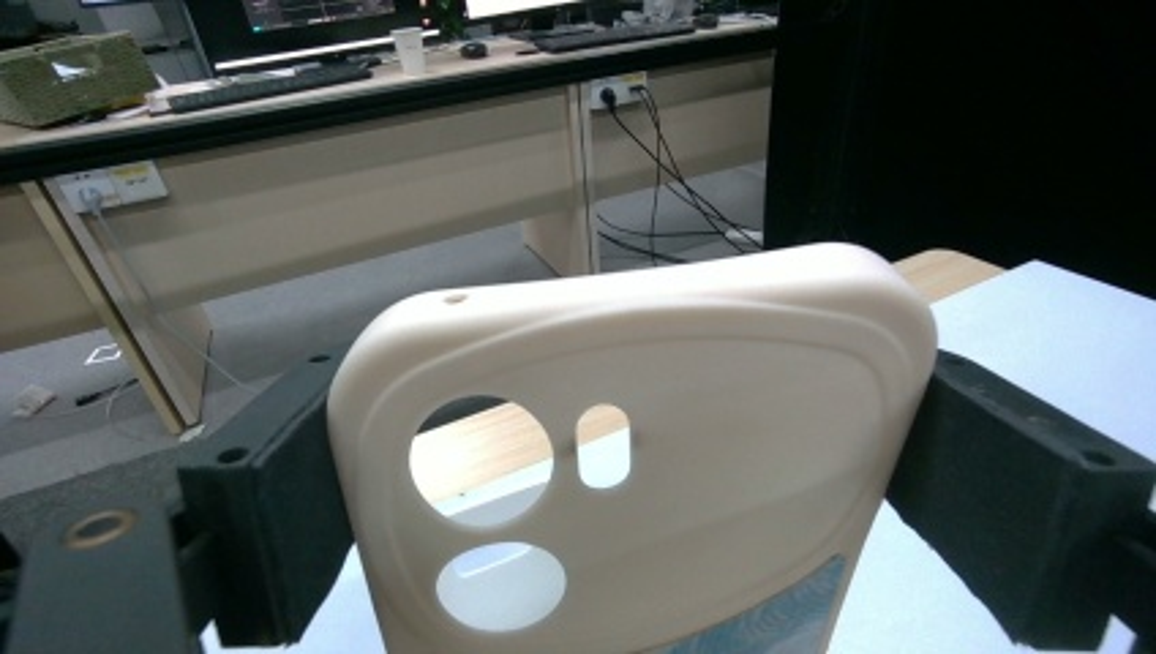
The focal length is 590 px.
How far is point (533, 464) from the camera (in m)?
0.42
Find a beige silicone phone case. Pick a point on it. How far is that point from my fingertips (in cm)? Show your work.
Where the fingertips would meet: at (626, 366), depth ~ 11.4 cm
Beige silicone phone case: at (756, 355), depth ~ 7.5 cm
Forward = object depth - fingertip depth = 7.5 - 11.4 = -3.9 cm
Right of the fingertips ~ 1.3 cm
Down from the fingertips ~ -0.4 cm
Straight-line distance = sqrt(forward**2 + right**2 + down**2) = sqrt((-3.9)**2 + 1.3**2 + (-0.4)**2) = 4.1 cm
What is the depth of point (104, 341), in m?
1.95
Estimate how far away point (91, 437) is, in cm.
153.9
